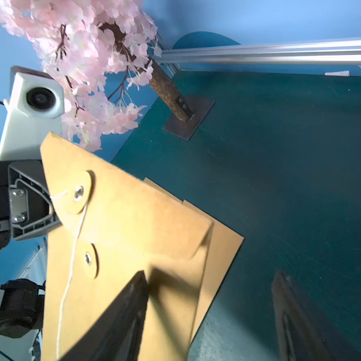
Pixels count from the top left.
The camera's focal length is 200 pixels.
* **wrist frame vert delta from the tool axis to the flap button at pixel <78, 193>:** 0.02m up
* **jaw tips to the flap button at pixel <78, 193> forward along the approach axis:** 0.04m
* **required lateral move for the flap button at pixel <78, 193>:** left
